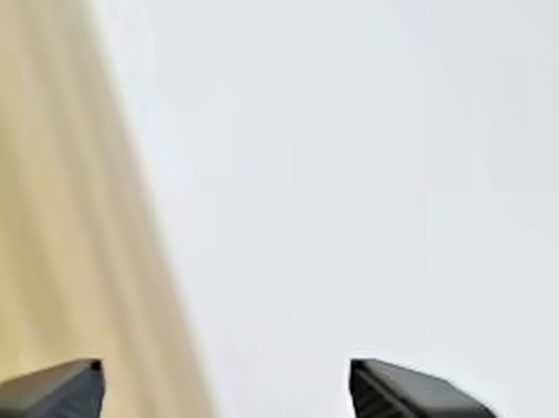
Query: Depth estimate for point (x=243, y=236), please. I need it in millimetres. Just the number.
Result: 620
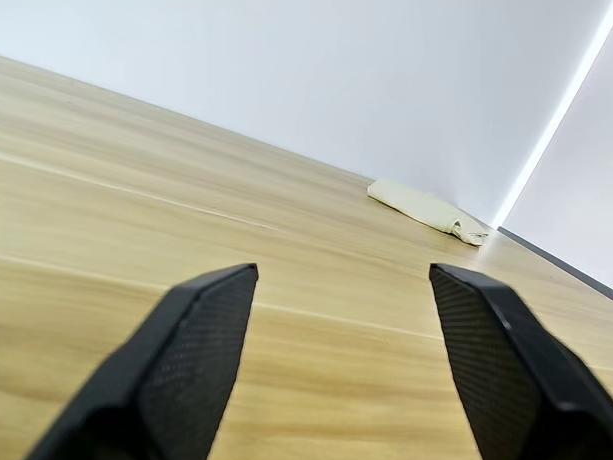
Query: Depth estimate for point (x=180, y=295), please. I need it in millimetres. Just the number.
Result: 67
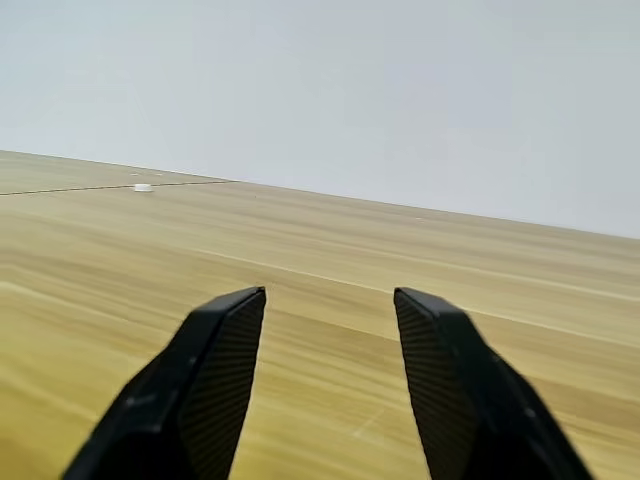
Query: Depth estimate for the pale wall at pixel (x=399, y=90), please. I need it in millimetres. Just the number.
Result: 521
